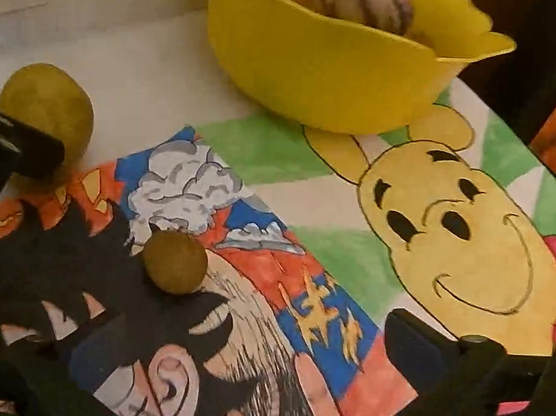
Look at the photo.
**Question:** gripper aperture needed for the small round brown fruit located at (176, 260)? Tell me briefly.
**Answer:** My estimate is 1.1 inches.

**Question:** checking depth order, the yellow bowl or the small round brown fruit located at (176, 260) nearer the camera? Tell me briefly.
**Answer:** The small round brown fruit is closer to the camera.

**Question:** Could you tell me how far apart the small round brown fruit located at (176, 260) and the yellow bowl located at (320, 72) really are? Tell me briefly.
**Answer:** About 4.8 inches apart.

